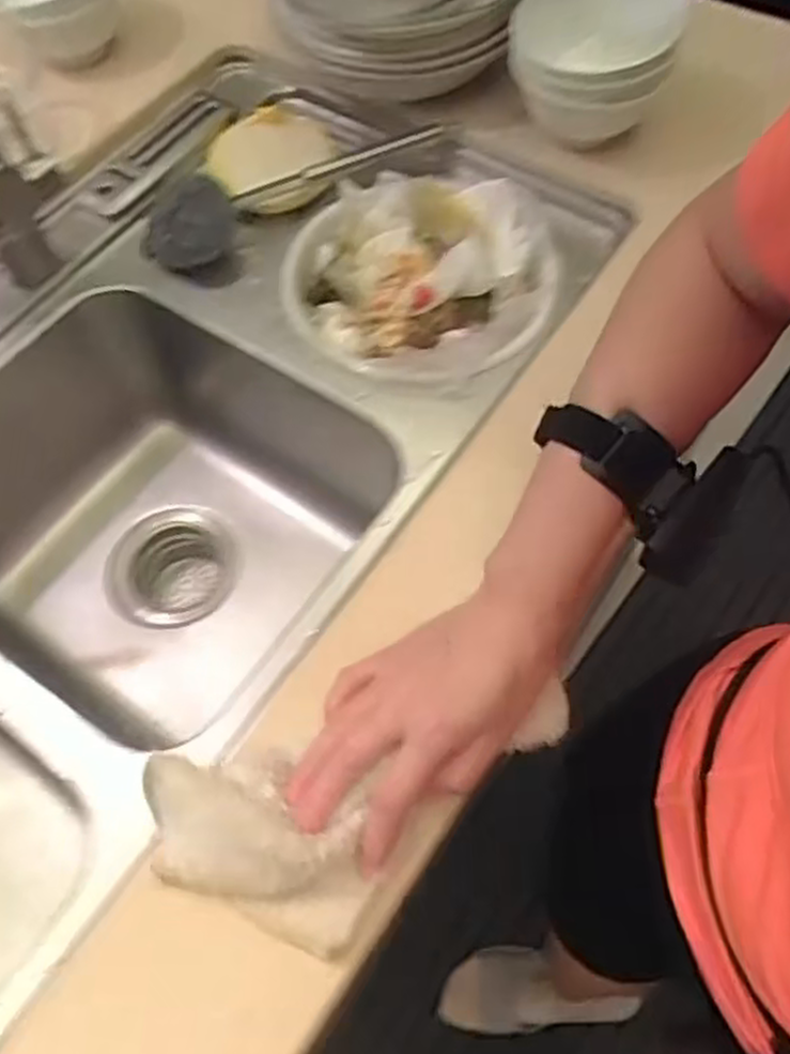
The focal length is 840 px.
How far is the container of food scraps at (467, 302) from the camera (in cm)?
68.6
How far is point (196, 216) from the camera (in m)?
0.691
